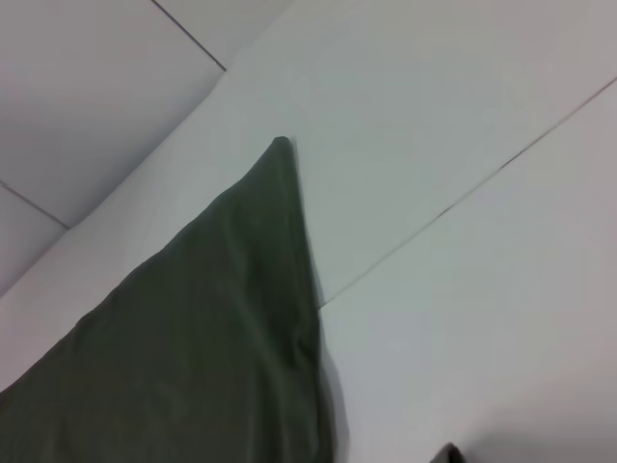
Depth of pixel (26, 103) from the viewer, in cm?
87.7 centimetres.
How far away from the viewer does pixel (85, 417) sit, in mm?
540 millimetres.
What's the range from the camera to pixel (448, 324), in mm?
306 millimetres.
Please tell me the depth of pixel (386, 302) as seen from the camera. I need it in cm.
35.0 centimetres.
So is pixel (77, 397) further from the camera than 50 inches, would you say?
Nope.
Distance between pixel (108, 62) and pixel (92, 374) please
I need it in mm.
485 millimetres.
